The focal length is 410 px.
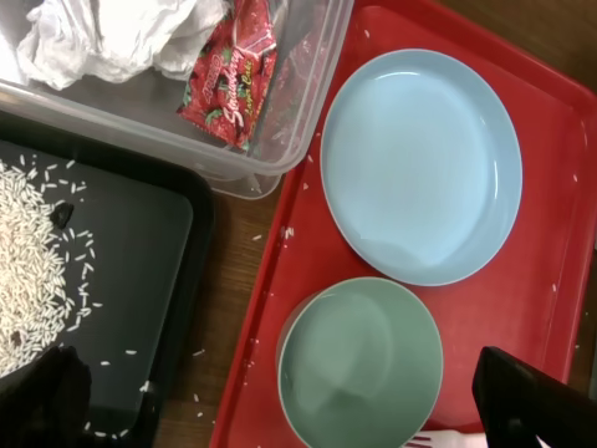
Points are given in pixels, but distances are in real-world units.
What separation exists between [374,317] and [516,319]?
0.145m

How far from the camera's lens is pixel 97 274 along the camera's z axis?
0.828 feet

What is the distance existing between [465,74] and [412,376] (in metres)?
0.245

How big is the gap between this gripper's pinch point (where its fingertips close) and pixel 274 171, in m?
0.111

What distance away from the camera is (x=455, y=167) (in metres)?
0.347

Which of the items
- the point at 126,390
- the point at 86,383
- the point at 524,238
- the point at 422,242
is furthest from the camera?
the point at 524,238

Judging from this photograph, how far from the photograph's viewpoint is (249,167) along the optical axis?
7.33 inches

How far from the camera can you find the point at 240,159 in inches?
7.26

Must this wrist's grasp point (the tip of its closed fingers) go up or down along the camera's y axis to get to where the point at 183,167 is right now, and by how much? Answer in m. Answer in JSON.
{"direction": "up", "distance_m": 0.068}

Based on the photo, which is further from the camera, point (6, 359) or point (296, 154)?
point (6, 359)

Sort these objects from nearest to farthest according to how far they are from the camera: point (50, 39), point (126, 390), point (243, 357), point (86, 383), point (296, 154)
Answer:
point (86, 383)
point (296, 154)
point (50, 39)
point (126, 390)
point (243, 357)

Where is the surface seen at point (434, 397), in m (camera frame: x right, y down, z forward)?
(0.096, 0.123, 0.288)

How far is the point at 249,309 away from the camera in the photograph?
0.933ft

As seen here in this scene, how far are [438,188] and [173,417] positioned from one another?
10.48 inches

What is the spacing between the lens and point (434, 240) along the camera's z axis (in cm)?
33.7

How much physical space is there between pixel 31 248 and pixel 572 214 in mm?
452

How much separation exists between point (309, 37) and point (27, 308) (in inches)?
9.12

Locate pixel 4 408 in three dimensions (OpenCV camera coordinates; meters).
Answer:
(-0.050, 0.032, 0.066)

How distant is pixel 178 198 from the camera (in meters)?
0.271

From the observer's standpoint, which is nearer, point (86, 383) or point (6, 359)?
point (86, 383)

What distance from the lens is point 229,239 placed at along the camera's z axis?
0.284m

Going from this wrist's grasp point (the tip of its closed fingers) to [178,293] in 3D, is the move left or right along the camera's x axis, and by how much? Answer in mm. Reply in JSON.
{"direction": "left", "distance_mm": 75}

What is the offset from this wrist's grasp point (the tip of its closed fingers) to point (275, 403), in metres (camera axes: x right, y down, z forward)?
(-0.012, 0.095, 0.192)

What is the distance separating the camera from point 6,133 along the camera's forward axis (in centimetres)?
23.1

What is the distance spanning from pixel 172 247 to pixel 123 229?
0.033 meters

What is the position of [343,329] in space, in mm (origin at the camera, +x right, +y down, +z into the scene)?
(34, 79, 307)

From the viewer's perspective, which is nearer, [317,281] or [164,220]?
[164,220]
